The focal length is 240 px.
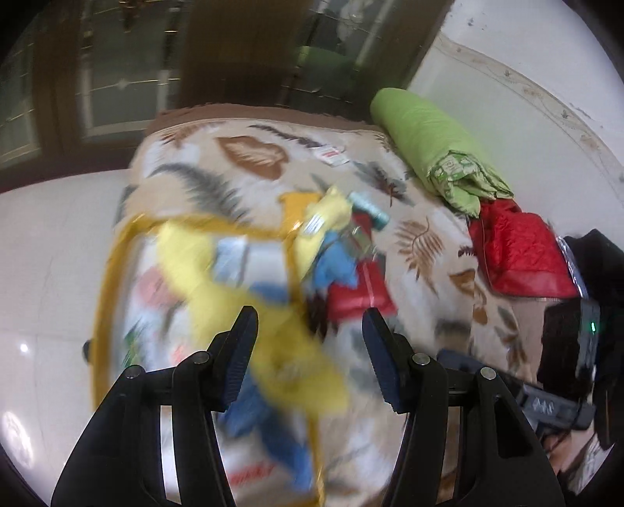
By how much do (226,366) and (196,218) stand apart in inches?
8.06

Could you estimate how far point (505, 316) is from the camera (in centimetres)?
39.6

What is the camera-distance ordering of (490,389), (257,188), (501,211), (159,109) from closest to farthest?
(490,389) < (257,188) < (501,211) < (159,109)

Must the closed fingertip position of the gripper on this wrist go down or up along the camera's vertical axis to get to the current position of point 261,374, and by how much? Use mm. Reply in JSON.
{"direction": "down", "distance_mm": 53}

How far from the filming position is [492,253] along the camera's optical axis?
0.43 meters

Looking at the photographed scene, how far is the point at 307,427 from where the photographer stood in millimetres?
176

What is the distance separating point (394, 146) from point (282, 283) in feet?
1.96

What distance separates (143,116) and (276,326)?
3.489ft

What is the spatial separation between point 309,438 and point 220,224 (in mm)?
232

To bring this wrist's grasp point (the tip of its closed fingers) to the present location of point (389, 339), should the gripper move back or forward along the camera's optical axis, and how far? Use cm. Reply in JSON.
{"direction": "back", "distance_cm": 4.3}

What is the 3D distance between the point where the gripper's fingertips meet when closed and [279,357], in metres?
0.06

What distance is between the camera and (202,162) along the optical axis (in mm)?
350

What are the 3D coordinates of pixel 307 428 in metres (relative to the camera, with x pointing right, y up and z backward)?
(-0.002, -0.155, -0.176)

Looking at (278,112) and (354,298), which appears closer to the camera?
(354,298)

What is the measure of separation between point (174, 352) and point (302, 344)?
12.9 cm

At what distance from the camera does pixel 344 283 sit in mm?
279

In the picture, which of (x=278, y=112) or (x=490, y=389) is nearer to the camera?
(x=490, y=389)

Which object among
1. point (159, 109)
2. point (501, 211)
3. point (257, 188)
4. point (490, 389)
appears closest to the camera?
point (490, 389)

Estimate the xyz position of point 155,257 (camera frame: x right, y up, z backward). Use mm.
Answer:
(-174, -3, -232)

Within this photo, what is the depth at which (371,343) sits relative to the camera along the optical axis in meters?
0.10

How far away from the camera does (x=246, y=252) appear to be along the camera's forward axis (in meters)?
0.28

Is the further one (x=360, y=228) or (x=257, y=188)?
(x=257, y=188)

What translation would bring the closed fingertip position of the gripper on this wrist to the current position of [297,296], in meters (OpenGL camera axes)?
(-0.012, -0.007, -0.110)

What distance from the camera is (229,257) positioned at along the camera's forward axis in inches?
9.29

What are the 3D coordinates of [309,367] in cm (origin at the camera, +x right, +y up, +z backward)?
(0.0, -8.5, -17.0)

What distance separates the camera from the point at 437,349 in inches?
11.87

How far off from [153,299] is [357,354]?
0.749 ft
